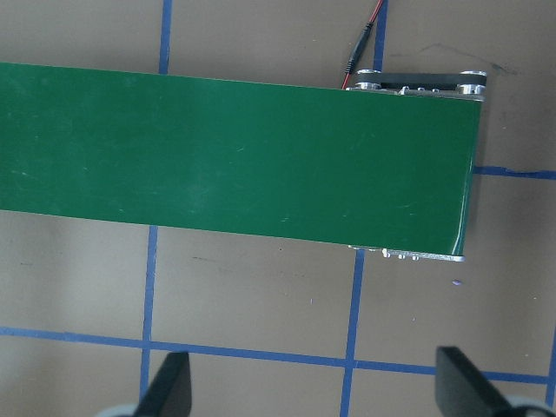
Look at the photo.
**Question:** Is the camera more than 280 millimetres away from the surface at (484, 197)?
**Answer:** Yes.

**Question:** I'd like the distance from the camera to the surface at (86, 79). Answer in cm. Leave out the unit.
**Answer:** 39.4

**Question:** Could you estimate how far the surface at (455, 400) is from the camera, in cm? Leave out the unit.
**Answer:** 12.8

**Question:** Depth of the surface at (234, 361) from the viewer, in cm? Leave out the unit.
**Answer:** 48.0

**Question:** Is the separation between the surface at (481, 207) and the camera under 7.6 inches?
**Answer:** No.

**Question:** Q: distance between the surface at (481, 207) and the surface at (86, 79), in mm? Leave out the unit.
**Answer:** 442

